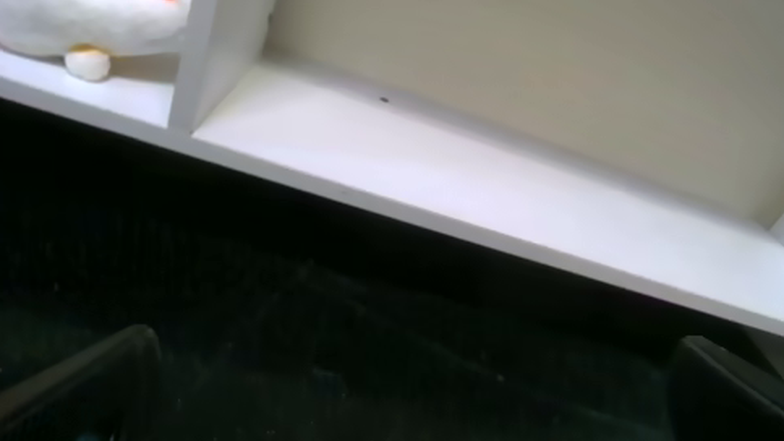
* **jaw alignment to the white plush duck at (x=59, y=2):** left: 8.0 inches, up: 0.8 inches
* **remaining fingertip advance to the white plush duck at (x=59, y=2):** 8.9 inches
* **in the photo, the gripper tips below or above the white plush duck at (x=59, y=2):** below
